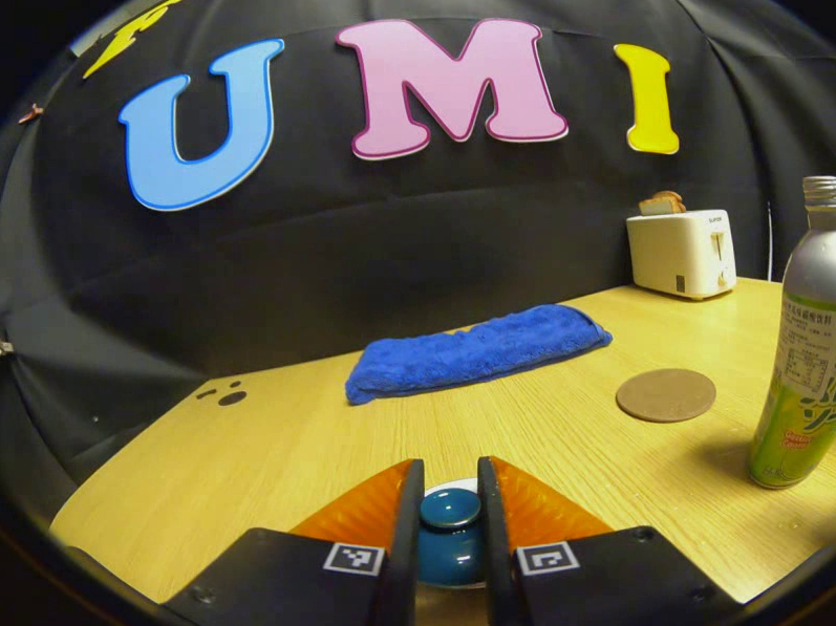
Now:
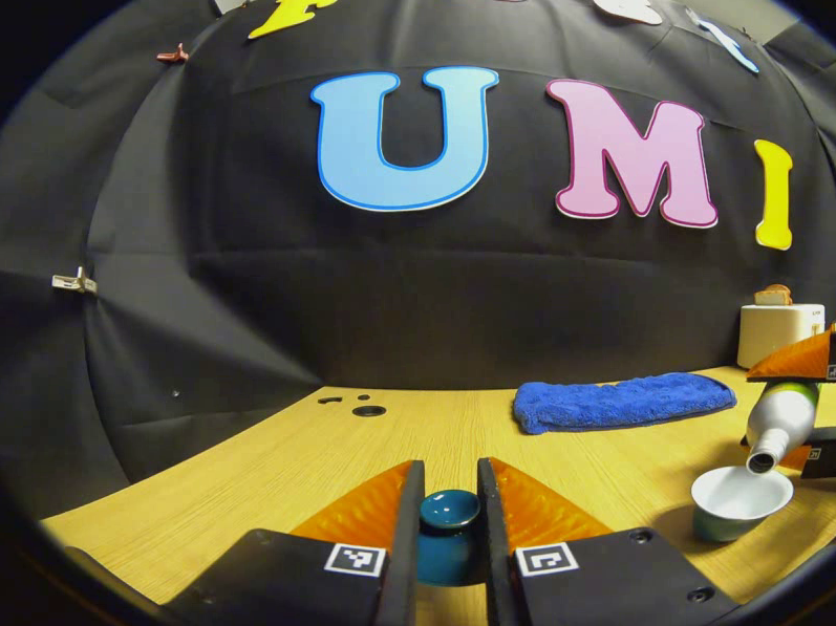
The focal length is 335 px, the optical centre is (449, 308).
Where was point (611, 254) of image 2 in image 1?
[433, 188]
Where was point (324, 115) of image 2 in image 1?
[129, 133]
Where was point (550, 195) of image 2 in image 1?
[346, 143]
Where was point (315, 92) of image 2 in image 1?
[122, 113]
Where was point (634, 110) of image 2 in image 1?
[445, 35]
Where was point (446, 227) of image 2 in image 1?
[248, 204]
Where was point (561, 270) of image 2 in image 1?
[376, 218]
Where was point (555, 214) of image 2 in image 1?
[354, 161]
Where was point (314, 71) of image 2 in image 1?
[124, 94]
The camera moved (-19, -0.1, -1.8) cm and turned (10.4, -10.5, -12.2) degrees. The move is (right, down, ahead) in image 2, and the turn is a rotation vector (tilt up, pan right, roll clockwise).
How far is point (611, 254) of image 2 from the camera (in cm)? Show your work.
Same point in image 1: (433, 188)
Lens distortion: too large to triangulate
Depth ≈ 55.5 cm
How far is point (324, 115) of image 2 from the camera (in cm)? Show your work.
Same point in image 1: (129, 133)
Lens distortion: too large to triangulate
Depth ≈ 47.2 cm
